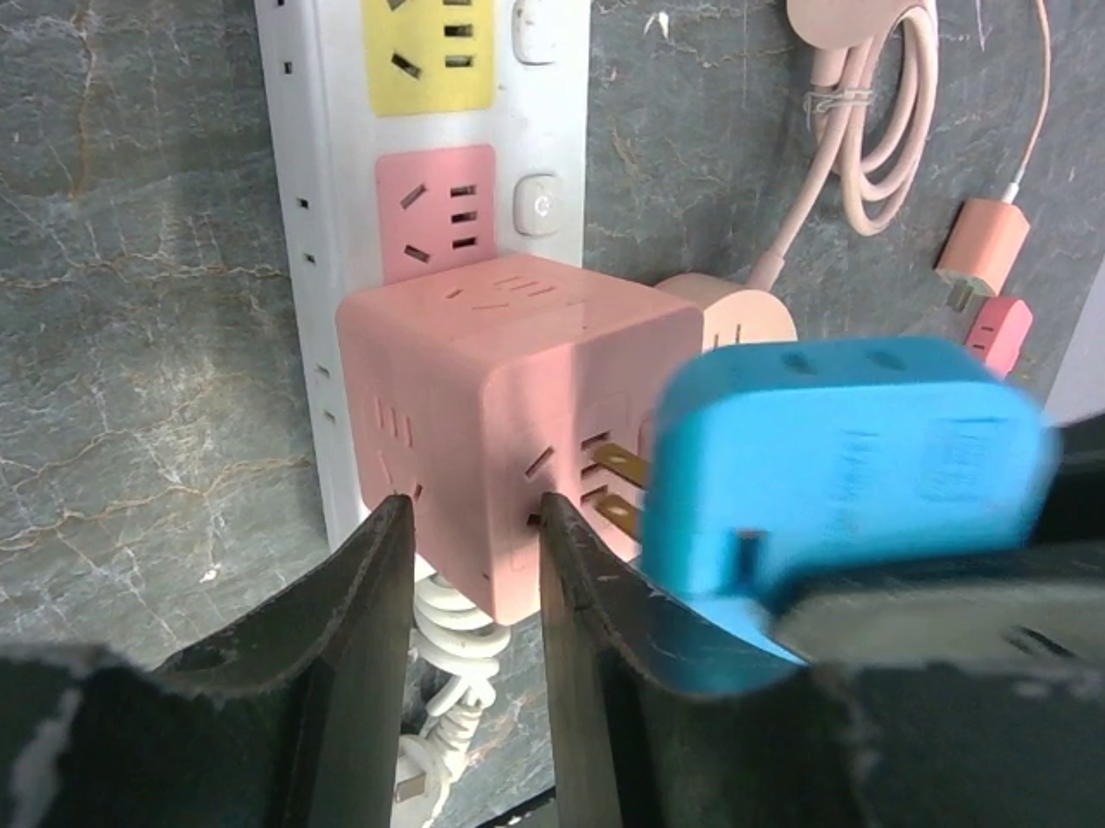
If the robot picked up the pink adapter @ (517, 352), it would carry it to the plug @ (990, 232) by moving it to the right in the frame.
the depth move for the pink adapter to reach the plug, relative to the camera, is farther
